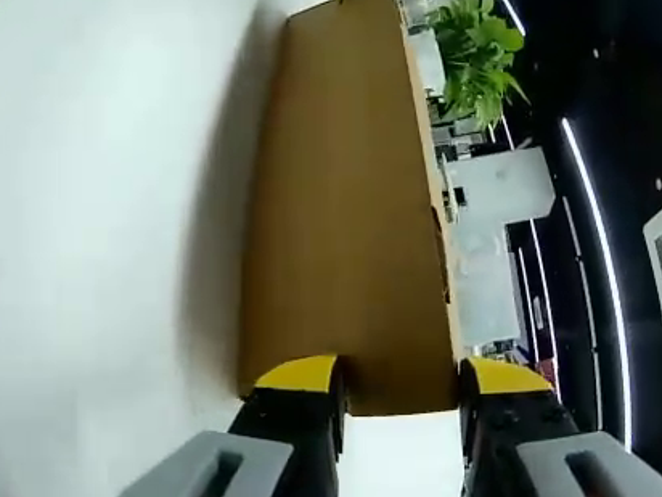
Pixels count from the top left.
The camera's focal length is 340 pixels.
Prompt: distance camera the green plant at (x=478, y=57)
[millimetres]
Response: Roughly 618 mm

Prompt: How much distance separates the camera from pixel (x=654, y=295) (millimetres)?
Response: Roughly 1983 mm

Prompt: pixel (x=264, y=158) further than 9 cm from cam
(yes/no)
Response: Yes

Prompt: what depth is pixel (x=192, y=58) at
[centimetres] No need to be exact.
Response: Roughly 14 cm

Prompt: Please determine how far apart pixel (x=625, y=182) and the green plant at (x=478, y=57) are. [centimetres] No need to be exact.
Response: Roughly 292 cm

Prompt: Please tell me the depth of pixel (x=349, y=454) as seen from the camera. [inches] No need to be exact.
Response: Roughly 9 in

